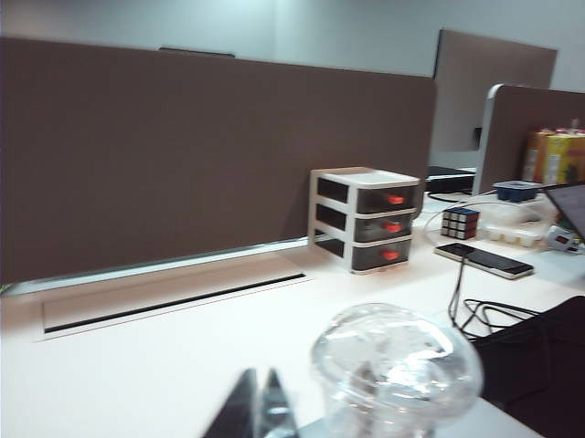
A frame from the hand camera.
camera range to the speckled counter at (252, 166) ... No speckled counter in view.
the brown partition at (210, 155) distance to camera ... 67 cm.
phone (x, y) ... (483, 259)
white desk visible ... Yes.
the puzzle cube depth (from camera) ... 90 cm.
